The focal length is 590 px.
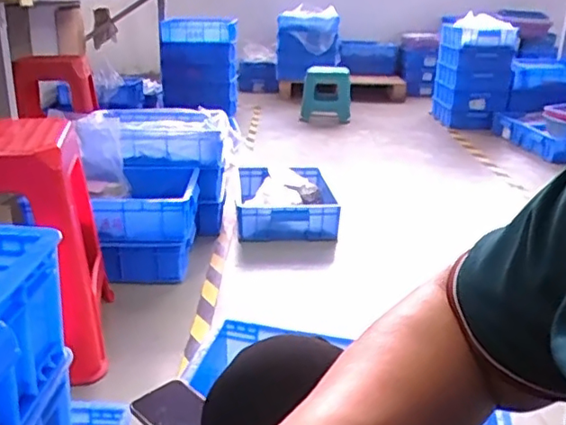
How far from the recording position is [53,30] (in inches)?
103.90

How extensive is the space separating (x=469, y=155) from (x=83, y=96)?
5.227 feet

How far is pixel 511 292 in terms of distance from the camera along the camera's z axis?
0.316m

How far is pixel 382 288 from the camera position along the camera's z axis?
2406mm

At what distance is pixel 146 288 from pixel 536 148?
184.4cm

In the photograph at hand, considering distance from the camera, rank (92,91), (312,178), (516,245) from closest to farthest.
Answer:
(516,245)
(312,178)
(92,91)

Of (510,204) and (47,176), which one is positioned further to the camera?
(510,204)

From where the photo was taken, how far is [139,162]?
1.545 m

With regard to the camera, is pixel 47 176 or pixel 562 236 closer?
pixel 562 236

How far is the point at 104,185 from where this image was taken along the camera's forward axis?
1.513 metres

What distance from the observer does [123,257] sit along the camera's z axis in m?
1.383

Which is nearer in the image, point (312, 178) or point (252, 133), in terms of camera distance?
point (312, 178)

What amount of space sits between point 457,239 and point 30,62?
5.594ft

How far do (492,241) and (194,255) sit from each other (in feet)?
4.203

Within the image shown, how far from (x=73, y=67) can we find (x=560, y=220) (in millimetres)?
1998

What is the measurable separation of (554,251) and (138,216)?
1.149 metres

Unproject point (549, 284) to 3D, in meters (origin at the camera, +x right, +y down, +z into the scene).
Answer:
(0.127, 0.034, 0.288)

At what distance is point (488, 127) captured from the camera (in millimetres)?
2798

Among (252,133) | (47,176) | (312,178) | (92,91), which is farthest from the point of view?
(252,133)

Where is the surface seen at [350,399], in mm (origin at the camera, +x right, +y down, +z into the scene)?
(34, 94, 296)

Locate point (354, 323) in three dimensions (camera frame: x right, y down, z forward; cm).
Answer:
(28.7, 44.6, 237.0)

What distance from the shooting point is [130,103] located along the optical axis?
2.799 metres

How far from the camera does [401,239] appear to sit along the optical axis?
2.459m
